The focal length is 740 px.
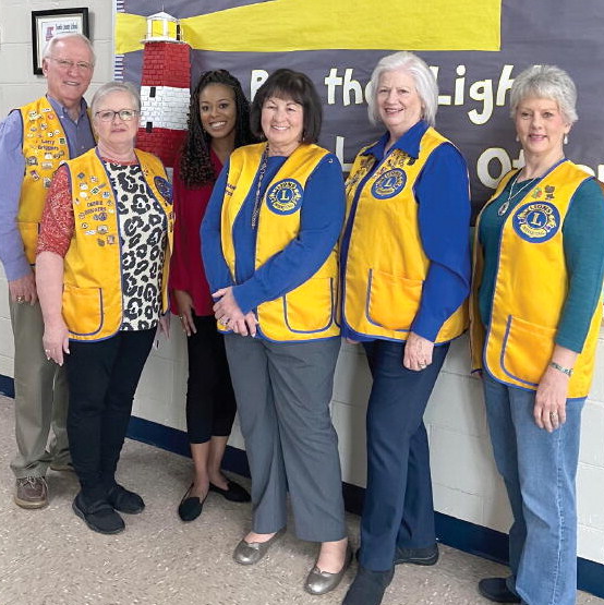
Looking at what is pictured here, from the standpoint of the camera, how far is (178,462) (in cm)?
309

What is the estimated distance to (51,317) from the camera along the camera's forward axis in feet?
7.75

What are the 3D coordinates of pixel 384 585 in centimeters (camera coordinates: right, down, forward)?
(24, 81, 212)

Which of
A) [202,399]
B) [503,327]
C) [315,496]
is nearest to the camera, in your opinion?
[503,327]

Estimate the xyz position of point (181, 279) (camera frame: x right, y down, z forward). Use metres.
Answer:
(-0.42, -0.08, 2.56)

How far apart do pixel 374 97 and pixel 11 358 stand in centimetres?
257

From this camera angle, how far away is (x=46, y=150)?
99.4 inches

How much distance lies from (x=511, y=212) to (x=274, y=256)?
2.10 feet

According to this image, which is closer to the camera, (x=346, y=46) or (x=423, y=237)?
(x=423, y=237)

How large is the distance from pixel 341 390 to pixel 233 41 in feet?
4.26

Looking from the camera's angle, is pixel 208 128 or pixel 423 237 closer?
pixel 423 237

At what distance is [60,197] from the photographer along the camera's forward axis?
2.30 metres

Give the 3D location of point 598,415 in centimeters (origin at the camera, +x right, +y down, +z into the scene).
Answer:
(85, 32, 211)

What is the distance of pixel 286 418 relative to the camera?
7.20 feet

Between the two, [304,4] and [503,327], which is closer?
[503,327]

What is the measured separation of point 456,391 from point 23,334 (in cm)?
154

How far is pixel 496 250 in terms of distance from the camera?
1854 millimetres

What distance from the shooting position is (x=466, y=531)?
2.42 m

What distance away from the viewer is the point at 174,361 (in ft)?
10.3

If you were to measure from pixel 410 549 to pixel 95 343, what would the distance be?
47.2 inches

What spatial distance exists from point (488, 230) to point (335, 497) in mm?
922

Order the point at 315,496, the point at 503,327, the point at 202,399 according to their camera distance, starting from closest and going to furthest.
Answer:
the point at 503,327 → the point at 315,496 → the point at 202,399

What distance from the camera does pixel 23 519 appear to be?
261cm
